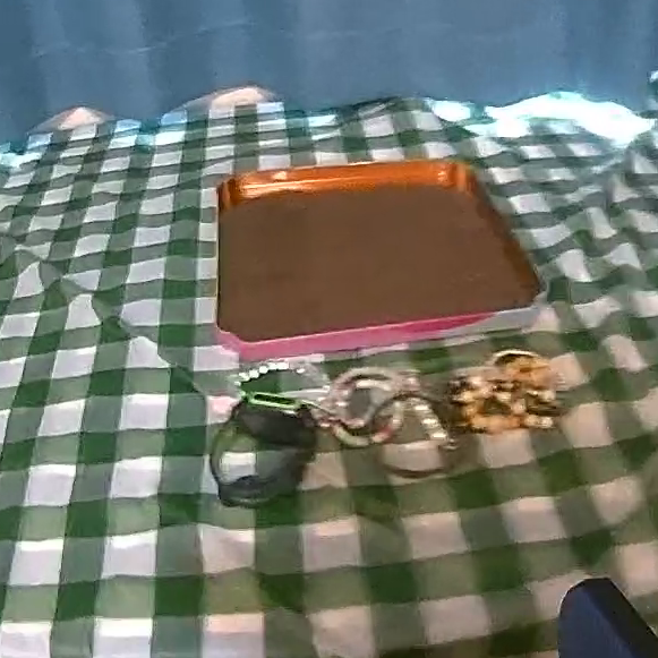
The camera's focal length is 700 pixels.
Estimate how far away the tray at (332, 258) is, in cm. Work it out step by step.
Real size: about 25.8 cm
Edge pixels: (217, 266), (521, 247)
Apparent size = sqrt((521 - 217)^2 + (266 - 247)^2) = 305 px
Depth = focal length * real size / apparent size = 700 * 25.8 / 305 = 59.2 cm
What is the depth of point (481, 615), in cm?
33.8
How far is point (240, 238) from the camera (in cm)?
58.8
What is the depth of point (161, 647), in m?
0.338
